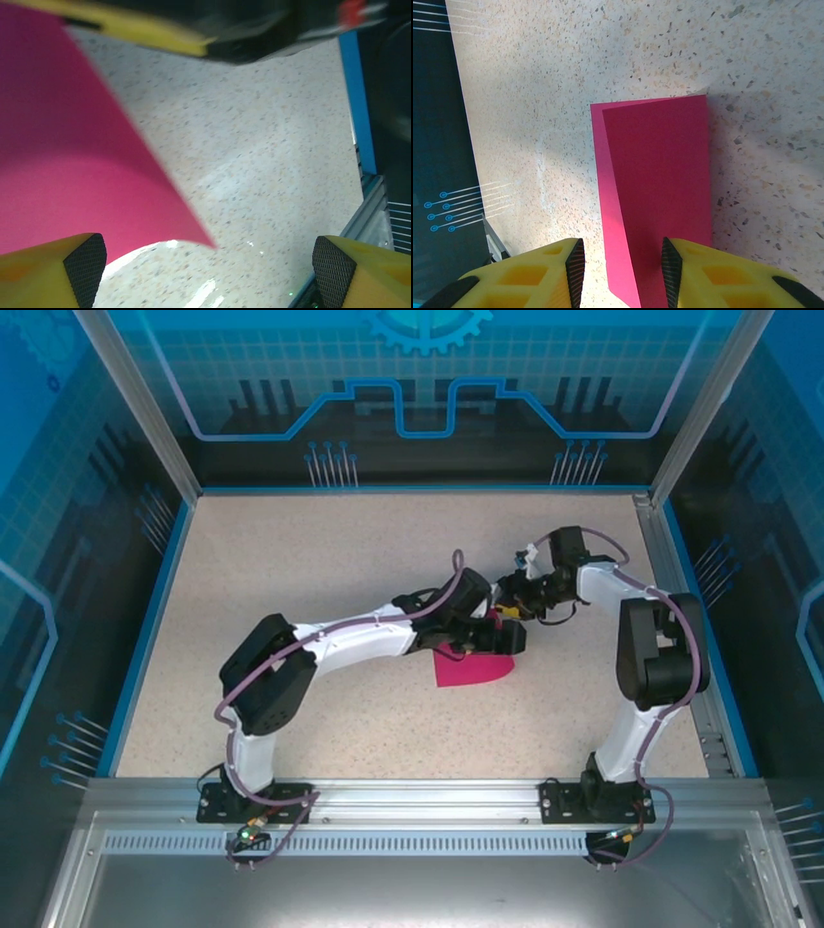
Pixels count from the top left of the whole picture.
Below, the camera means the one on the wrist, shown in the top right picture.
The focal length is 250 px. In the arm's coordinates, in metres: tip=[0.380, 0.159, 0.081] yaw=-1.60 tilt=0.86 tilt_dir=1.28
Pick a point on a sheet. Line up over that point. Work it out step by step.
Sheet: pixel (663, 193)
Where the gripper would land: (650, 235)
Offset right in the image ~ -0.001 m
Offset up in the image ~ 0.016 m
Image right, in the arm's axes = (cos(yaw), sin(yaw)) = (cos(-1.60), sin(-1.60)) = (-0.029, -1.000)
Image up, in the arm's axes = (-sin(yaw), cos(yaw)) = (1.000, -0.029)
Move = offset right * image right + offset up * image up = -0.001 * (-0.029, -1.000) + 0.016 * (1.000, -0.029) = (0.016, 0.001) m
Goal = tip + move = (0.380, 0.159) + (0.016, 0.001) = (0.396, 0.160) m
Distance to move = sqrt(0.016**2 + 0.001**2) = 0.016 m
Lined up already (within 0.02 m)? 0.016 < 0.02, so yes
